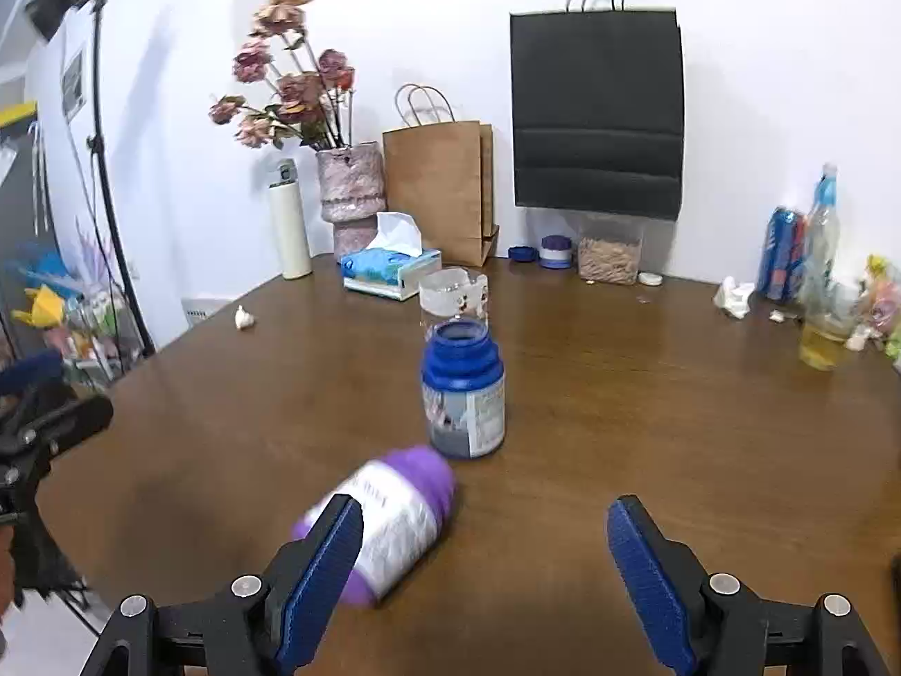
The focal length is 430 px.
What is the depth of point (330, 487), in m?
0.311
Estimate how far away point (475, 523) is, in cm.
28.2
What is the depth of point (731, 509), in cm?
27.3
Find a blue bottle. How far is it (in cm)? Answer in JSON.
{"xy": [463, 367], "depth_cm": 29.5}
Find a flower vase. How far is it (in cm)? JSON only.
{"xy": [351, 173], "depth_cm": 68.1}
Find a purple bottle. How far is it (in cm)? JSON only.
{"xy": [405, 489], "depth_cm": 23.4}
